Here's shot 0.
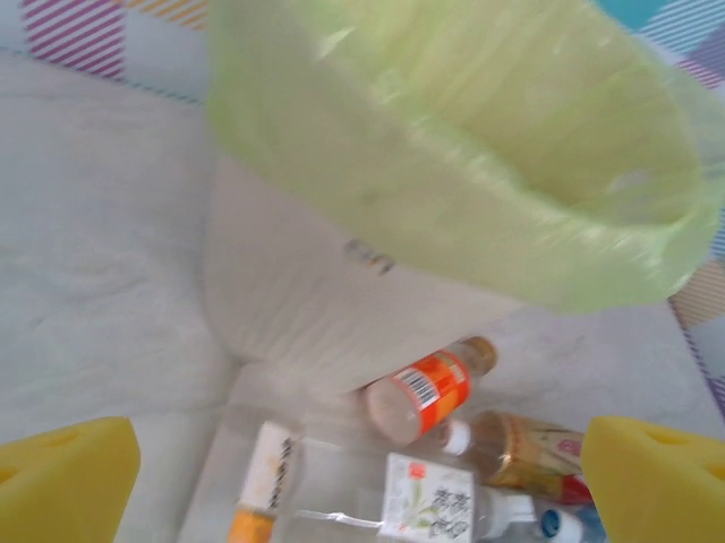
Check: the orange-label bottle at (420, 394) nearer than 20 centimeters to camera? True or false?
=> False.
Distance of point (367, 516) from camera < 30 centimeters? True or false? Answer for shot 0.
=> False.
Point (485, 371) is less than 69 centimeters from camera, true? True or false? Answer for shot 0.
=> True.
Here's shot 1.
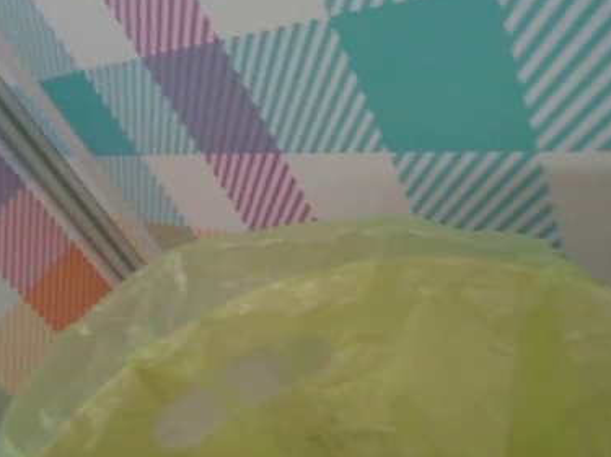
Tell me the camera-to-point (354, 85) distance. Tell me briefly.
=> I'd estimate 36.7 centimeters.
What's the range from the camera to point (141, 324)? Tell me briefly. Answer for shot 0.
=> About 36.8 centimeters.
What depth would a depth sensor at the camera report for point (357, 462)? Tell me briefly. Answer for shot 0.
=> Around 38.5 centimeters.
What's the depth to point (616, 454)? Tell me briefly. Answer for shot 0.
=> 8.2 centimeters, roughly.
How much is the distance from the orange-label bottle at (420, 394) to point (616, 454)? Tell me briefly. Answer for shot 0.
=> Looks like 29.3 centimeters.
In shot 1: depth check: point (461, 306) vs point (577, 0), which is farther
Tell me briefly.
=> Point (577, 0), I'd say.
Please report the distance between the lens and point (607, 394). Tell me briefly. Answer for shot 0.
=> 56.0 centimeters, roughly.
